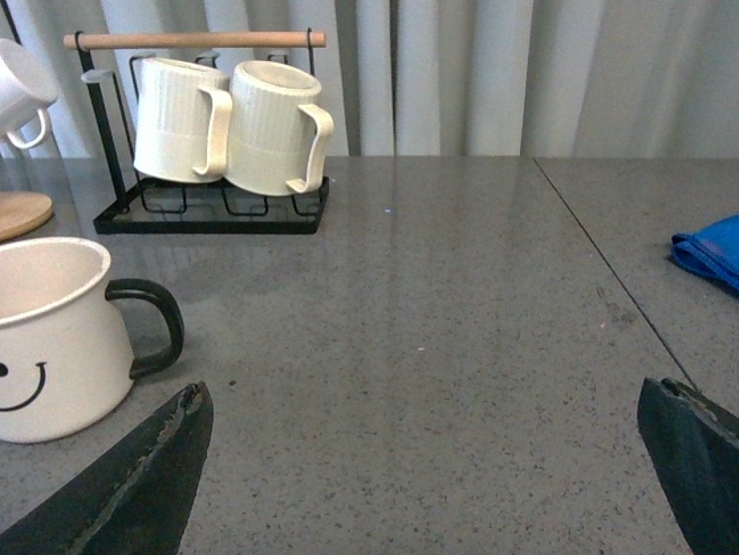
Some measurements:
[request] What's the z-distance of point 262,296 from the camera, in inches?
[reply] ~16.6 inches.
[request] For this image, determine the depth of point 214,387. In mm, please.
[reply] ~329 millimetres.
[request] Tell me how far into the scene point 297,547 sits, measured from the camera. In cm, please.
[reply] ~23.8 centimetres.
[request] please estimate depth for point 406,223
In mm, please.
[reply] ~543 millimetres.
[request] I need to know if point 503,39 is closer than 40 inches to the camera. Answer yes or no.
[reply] Yes.
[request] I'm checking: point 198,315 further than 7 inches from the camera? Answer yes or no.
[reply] Yes.
